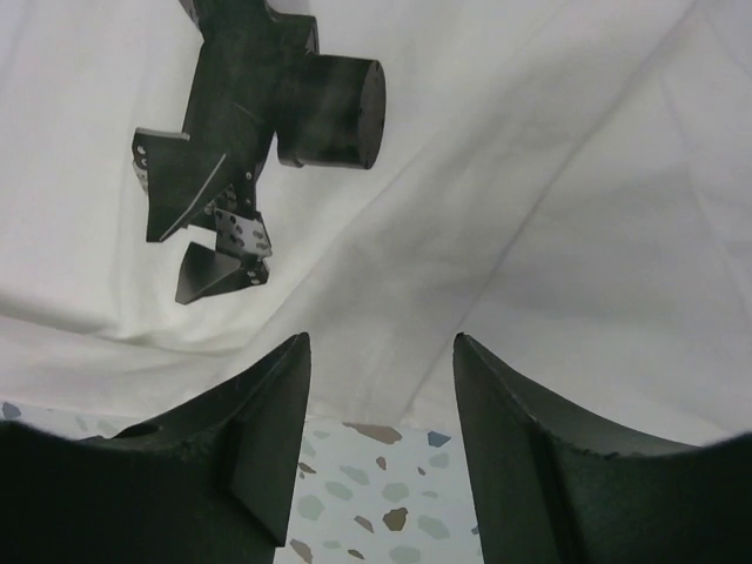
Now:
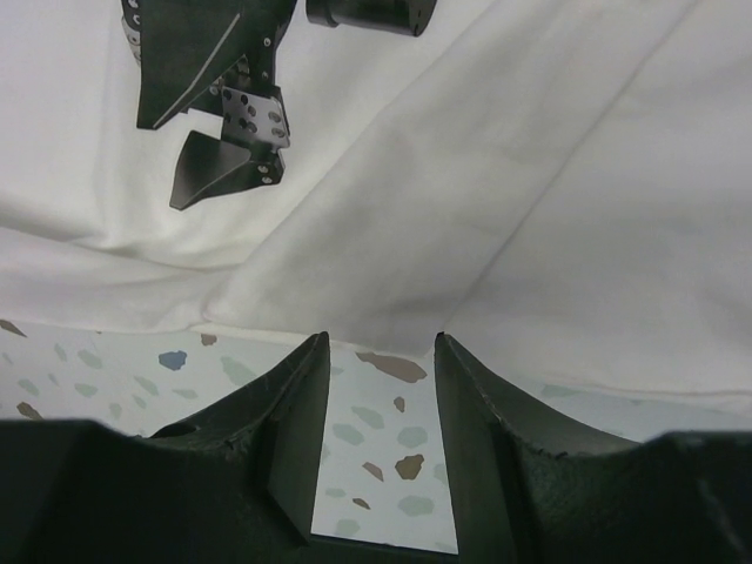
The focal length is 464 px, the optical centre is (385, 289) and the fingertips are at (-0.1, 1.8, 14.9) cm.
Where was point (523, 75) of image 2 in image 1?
[454, 200]
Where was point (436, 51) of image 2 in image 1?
[383, 183]
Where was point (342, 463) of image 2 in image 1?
[336, 517]
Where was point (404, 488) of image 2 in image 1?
[393, 538]
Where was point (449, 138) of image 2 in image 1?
[401, 248]
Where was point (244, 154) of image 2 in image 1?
[236, 262]
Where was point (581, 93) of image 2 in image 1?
[501, 213]
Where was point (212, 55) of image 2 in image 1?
[205, 184]
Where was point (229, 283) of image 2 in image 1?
[232, 365]
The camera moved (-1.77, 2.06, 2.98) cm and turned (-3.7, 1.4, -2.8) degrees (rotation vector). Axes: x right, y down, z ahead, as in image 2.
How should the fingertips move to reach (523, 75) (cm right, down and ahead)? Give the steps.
Same point in image 1: (454, 200)
Lens distortion: small
With the camera's turn undone = (454, 200) rotated by (3.7, -1.4, 2.8) degrees = (448, 172)
Disparity in y = 172 − 75 = 97 px
Pixels from centre = 172 − 289 = -117 px
Depth = (focal length × move down − pixels from centre × move ahead) ÷ disparity = (464 × 2.06 − (-117) × 2.98) ÷ 97 = (955.84 − (-348.66)) ÷ 97 = 1304.5 ÷ 97 = 13.4 cm
Right of the camera = (x − centre x) × depth ÷ focal length = (523 − 385) × 13.4 ÷ 464 = 4.0 cm
Down from the camera = (y − centre y) × depth ÷ focal length = (75 − 289) × 13.4 ÷ 464 = -6.2 cm
From the fingertips = (right, down, depth) − fingertips = (4.0, -6.2, 13.4) − (-0.1, 1.8, 14.9) = (4.1, -8.0, -1.5) cm
If I closed now, would that point be between the fingertips? no
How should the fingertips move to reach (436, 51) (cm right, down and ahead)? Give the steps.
Same point in image 1: (383, 183)
Lens distortion: small
With the camera's turn undone = (383, 183) rotated by (3.7, -1.4, 2.8) degrees = (378, 151)
Disparity in y = 151 − 51 = 100 px
Pixels from centre = 151 − 289 = -138 px
Depth = (focal length × move down − pixels from centre × move ahead) ÷ disparity = (464 × 2.06 − (-138) × 2.98) ÷ 100 = (955.84 − (-411.24)) ÷ 100 = 1367.08 ÷ 100 = 13.7 cm
Right of the camera = (x − centre x) × depth ÷ focal length = (436 − 385) × 13.7 ÷ 464 = 1.5 cm
Down from the camera = (y − centre y) × depth ÷ focal length = (51 − 289) × 13.7 ÷ 464 = -7.0 cm
From the fingertips = (right, down, depth) − fingertips = (1.5, -7.0, 13.7) − (-0.1, 1.8, 14.9) = (1.6, -8.8, -1.2) cm
If I closed now, would that point be between the fingertips? no
